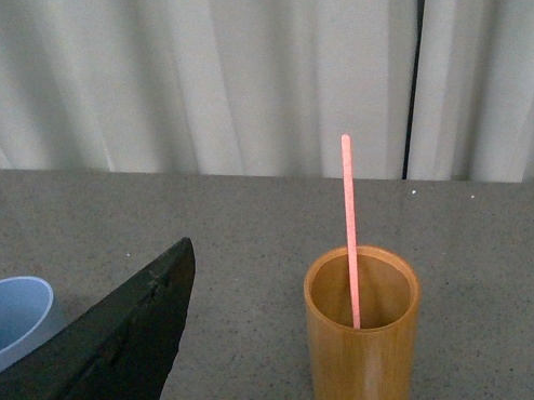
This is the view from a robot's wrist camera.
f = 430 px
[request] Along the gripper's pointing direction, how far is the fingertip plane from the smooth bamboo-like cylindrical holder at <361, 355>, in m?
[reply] 0.097m
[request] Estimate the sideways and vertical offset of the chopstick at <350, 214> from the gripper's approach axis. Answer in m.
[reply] right: 0.008m, down: 0.125m
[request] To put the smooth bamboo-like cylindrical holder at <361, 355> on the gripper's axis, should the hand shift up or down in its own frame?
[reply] down
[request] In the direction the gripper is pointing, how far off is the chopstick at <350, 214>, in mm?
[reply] 174mm
